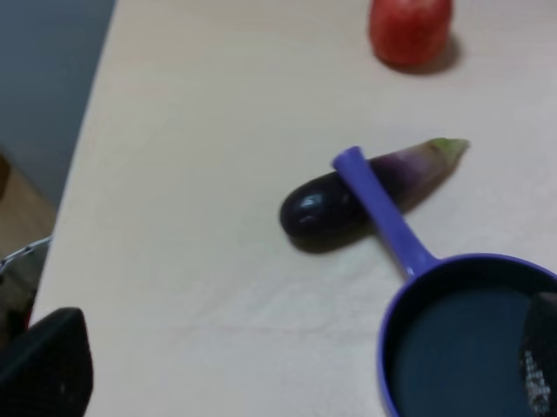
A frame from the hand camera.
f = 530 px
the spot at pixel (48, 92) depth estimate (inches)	35.0
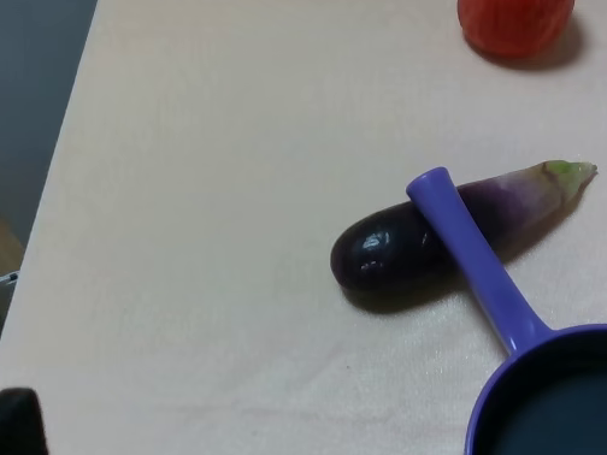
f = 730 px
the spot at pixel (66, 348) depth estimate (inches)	15.6
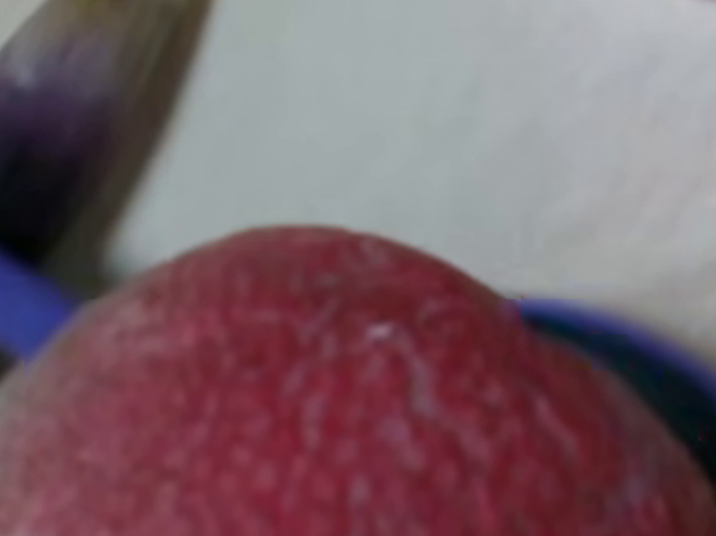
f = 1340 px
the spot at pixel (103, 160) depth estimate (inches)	12.9
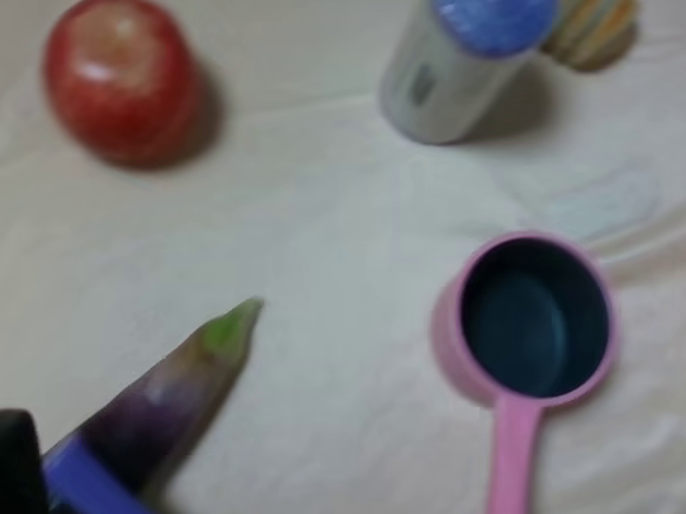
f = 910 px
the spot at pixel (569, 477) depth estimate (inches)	19.1
